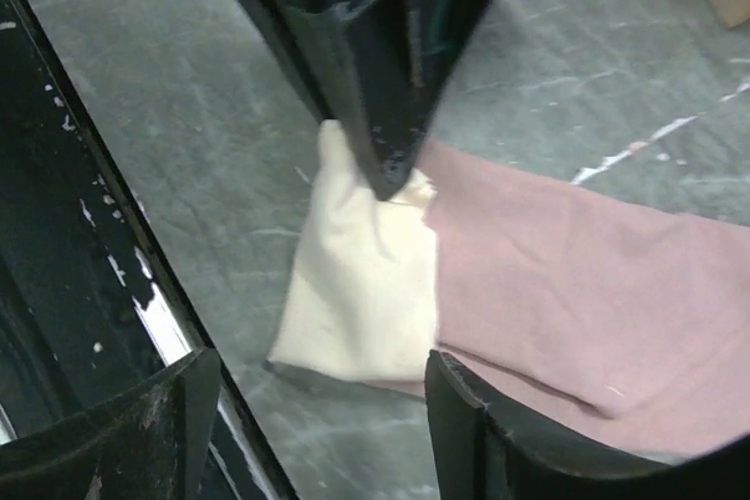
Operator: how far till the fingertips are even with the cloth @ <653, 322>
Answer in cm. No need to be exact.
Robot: The cloth @ <653, 322> is 5 centimeters ahead.
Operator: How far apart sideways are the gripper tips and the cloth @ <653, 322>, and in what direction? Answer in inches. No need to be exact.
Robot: 5 inches right to line up with the cloth @ <653, 322>.
